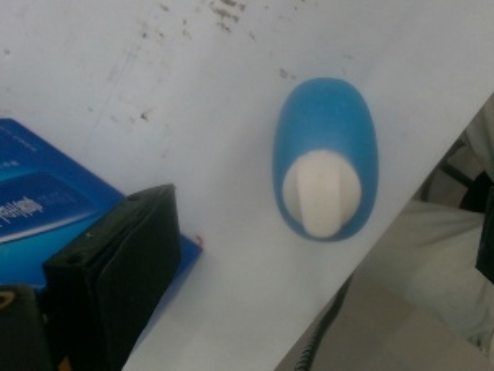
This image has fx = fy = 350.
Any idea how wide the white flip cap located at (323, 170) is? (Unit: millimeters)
Maybe 32 millimeters.
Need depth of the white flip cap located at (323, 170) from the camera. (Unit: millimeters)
That's 143 millimeters.
